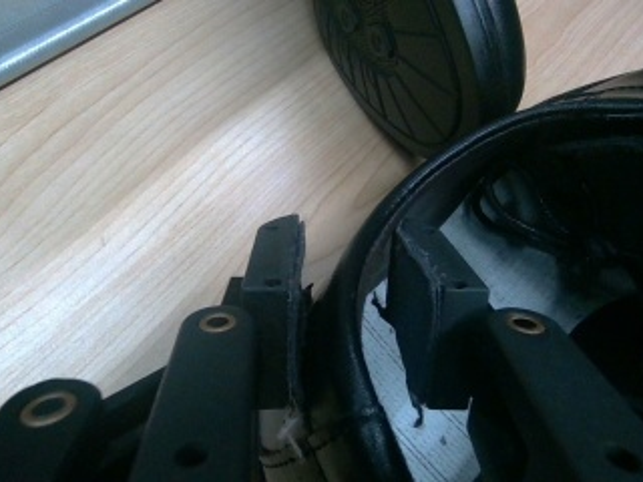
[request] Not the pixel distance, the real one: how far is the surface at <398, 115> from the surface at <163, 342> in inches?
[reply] That's roughly 5.2in.
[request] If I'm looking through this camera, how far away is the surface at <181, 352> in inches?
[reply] Roughly 2.5in from the viewpoint.
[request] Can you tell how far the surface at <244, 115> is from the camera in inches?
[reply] 8.0in or so.
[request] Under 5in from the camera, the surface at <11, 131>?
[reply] No.
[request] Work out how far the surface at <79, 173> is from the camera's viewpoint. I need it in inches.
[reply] Depth: 7.1in.
